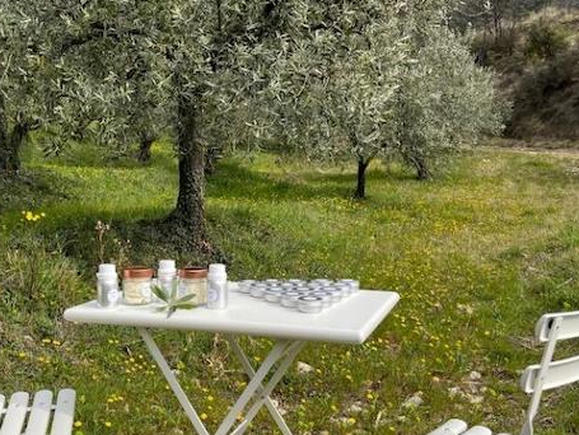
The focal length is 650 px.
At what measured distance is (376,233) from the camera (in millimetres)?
14223

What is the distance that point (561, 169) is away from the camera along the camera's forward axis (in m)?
29.2

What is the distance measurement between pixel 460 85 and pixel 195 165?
60.6 feet

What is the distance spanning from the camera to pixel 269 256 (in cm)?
1081

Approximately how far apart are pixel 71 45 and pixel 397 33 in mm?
4662

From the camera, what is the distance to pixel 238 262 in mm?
10287

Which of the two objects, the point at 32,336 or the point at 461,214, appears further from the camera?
the point at 461,214

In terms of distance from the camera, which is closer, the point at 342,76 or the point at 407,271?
the point at 342,76

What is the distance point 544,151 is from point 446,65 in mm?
14534

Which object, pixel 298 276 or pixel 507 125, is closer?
pixel 298 276

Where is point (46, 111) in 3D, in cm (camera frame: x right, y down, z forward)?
(-318, -140, 823)

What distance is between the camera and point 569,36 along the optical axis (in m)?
55.6

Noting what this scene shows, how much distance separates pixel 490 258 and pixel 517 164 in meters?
20.2

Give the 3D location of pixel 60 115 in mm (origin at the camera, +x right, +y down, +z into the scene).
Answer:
(-2828, -1268, 7772)

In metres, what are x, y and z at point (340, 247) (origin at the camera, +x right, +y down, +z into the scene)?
(0.91, 0.54, 12.03)

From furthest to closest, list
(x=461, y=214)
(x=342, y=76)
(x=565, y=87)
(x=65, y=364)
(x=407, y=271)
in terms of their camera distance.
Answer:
1. (x=565, y=87)
2. (x=461, y=214)
3. (x=407, y=271)
4. (x=342, y=76)
5. (x=65, y=364)

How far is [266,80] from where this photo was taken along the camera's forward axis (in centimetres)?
831

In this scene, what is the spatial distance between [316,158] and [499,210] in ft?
31.6

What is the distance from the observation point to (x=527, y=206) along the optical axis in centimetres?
1851

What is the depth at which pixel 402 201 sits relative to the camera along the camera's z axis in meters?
19.8

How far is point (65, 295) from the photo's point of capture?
277 inches

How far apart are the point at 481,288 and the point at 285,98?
405cm

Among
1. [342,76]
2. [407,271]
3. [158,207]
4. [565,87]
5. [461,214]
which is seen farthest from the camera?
[565,87]
